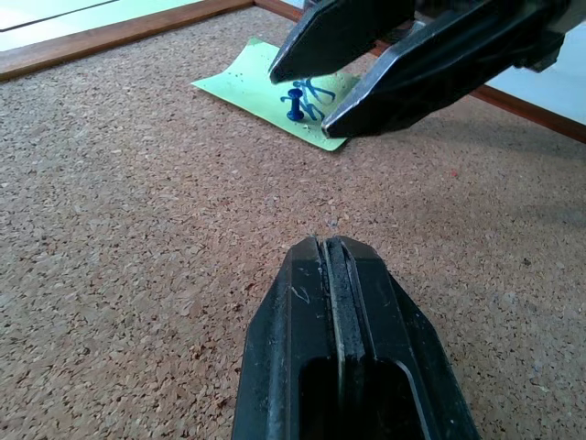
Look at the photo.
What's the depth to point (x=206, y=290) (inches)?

Somewhere near 4.0 in.

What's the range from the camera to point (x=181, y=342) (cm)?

Roughly 9.1 cm from the viewpoint.

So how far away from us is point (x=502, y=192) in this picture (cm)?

It's about 15.6 cm away.

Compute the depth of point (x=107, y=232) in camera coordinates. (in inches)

It's roughly 4.3 in from the lens.

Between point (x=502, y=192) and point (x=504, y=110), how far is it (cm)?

They're about 8.5 cm apart.

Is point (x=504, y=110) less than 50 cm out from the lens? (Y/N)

Y.

